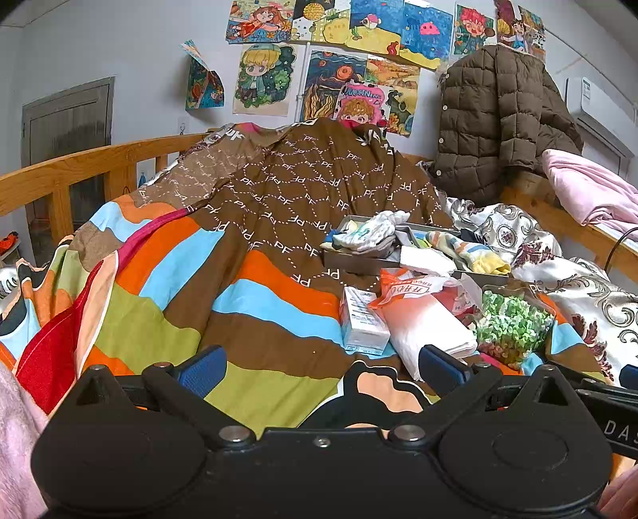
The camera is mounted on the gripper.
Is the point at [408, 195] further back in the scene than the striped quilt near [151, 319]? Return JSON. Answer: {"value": true}
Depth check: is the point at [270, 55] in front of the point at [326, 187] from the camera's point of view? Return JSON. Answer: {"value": false}
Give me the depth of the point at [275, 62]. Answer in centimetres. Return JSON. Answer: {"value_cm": 111}
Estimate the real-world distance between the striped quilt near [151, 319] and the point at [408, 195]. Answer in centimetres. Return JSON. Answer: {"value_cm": 75}
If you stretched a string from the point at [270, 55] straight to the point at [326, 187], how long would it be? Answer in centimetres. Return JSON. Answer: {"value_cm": 87}
